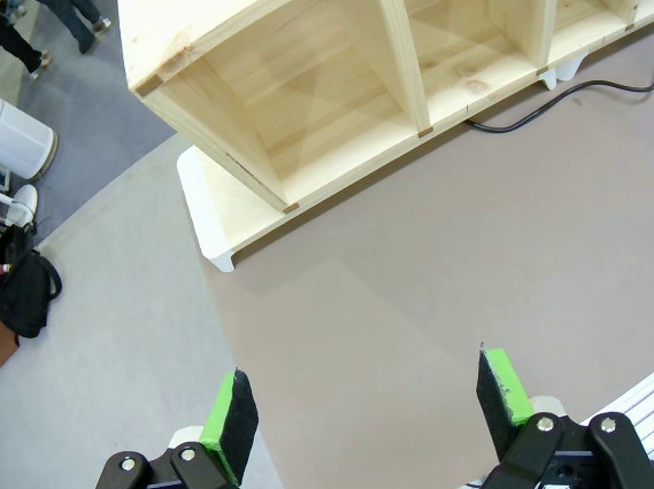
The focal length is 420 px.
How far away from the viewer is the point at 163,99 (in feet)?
0.94

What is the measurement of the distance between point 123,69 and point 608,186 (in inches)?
99.58

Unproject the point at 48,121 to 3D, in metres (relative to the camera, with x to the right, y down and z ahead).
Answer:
(-1.902, -0.857, 2.321)

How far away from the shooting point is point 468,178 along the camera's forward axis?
0.52 metres

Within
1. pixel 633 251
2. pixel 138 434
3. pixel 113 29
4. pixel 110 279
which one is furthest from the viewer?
pixel 113 29

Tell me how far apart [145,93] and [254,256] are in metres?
0.34

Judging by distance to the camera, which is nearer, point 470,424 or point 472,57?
point 470,424

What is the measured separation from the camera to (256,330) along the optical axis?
551 mm

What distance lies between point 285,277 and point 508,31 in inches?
17.73

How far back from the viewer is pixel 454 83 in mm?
482

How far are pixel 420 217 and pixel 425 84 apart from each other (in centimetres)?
17.2

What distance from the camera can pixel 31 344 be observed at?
1.80 metres

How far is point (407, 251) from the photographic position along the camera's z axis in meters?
0.52

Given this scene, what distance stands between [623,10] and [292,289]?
2.060 feet

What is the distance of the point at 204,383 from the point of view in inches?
56.80

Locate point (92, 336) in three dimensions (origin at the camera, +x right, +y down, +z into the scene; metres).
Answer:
(-1.072, 0.420, 1.665)

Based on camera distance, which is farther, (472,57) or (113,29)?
(113,29)

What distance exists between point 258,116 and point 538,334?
0.46 metres

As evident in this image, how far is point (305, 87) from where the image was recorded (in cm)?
54.9

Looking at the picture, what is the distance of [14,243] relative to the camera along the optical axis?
195.6 cm

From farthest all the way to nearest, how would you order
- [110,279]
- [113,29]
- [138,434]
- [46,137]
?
[113,29]
[46,137]
[110,279]
[138,434]

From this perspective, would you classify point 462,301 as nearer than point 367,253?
Yes

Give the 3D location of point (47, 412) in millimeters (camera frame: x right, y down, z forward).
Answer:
(-1414, 847, 1649)
